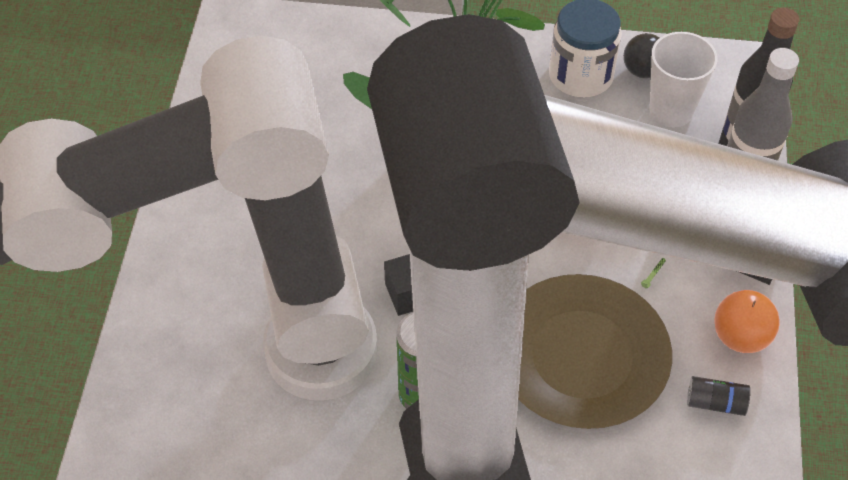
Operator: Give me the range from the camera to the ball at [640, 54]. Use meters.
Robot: 1.61 m
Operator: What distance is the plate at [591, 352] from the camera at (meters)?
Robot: 1.42 m
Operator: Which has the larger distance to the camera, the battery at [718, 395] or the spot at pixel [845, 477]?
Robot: the spot at pixel [845, 477]
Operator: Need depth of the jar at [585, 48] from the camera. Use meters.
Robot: 1.56 m
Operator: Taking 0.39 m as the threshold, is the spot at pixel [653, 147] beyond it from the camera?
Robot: yep
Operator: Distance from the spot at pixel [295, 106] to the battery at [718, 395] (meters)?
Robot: 0.59 m
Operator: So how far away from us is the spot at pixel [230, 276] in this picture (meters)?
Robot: 1.48 m
